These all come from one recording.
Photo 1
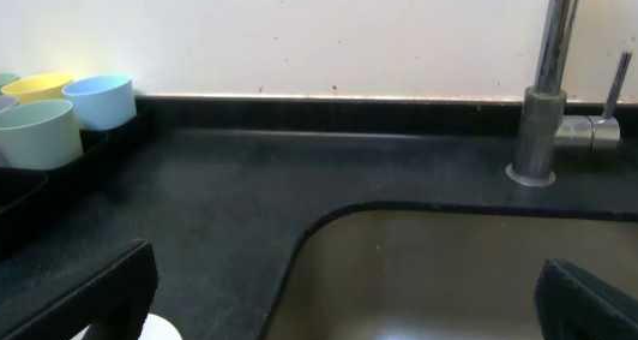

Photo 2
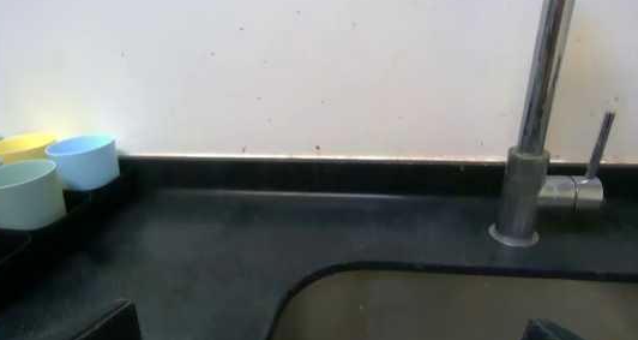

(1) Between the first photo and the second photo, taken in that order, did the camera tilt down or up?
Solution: up
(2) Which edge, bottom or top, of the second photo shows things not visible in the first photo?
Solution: top
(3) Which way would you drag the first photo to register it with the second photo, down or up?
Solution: down
